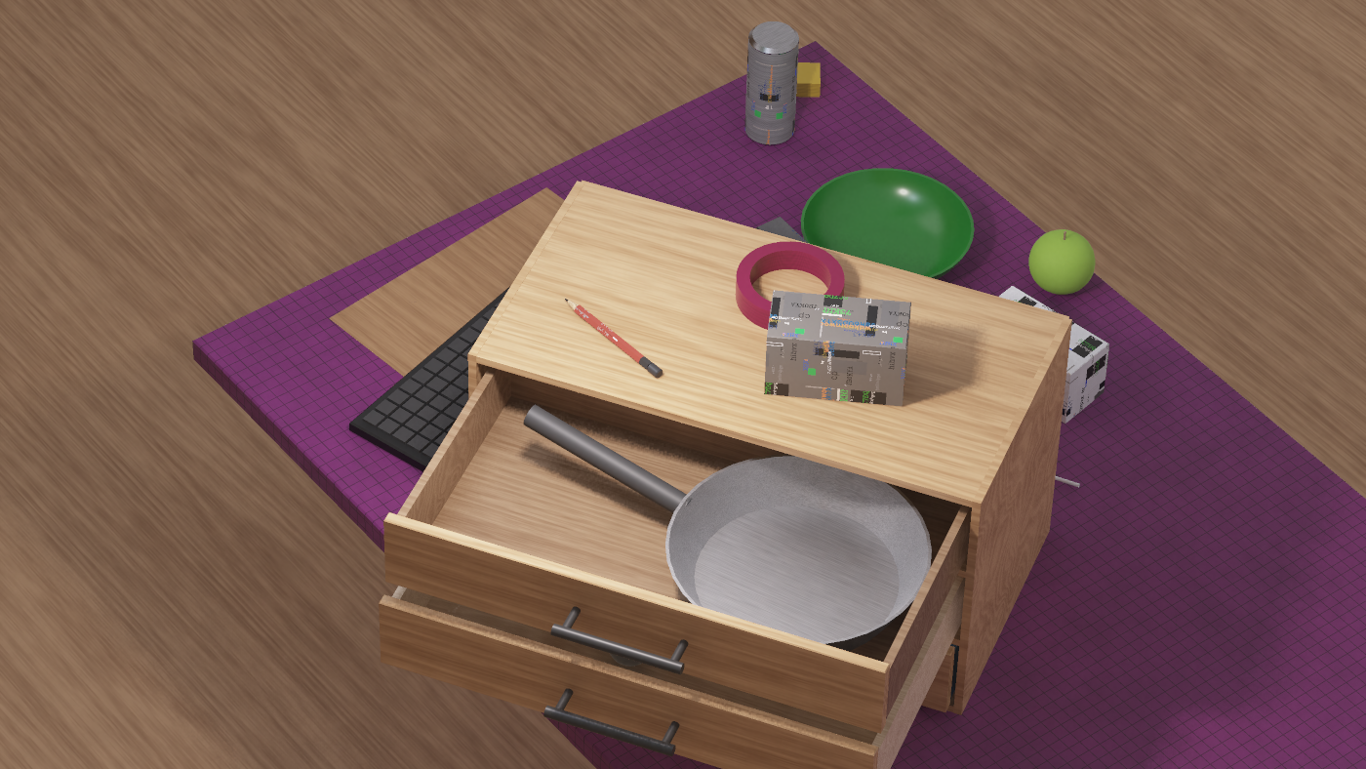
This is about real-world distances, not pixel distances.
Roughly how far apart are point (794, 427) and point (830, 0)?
196.7 centimetres

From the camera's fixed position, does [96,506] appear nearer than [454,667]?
No

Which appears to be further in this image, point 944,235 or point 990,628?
point 944,235

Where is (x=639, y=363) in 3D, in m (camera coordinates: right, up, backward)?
(-0.040, 0.019, -4.281)

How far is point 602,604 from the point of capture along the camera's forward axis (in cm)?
411.2

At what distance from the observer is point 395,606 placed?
4199 mm

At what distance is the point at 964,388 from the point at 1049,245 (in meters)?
0.512

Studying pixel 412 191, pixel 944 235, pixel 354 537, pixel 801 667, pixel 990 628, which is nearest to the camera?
pixel 801 667

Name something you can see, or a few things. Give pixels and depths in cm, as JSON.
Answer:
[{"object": "bowl", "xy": [891, 221], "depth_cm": 485.3}, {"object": "pencil", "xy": [616, 340], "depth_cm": 429.8}]

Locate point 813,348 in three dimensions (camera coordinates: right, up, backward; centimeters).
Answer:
(11.8, 3.2, -421.5)

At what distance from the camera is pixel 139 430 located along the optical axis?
5.511 metres

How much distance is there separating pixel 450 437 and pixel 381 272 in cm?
57.2

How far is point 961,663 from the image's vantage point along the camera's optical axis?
14.152 feet

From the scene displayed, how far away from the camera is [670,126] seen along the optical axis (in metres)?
4.962

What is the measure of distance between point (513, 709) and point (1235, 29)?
4.991 ft

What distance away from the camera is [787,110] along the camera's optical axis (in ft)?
16.116

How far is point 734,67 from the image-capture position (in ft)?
19.735

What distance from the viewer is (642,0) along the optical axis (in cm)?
611.0
